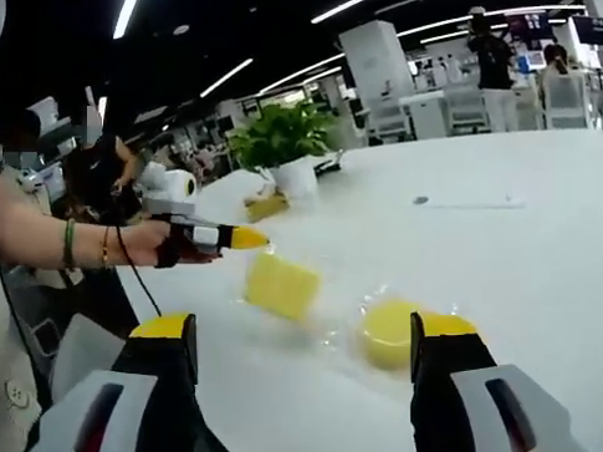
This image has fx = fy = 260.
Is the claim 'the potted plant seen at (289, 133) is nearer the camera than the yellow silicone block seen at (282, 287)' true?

No.

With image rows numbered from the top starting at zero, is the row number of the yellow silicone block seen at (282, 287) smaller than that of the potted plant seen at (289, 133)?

No.

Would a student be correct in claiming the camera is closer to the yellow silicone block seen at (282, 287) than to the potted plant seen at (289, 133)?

Yes.

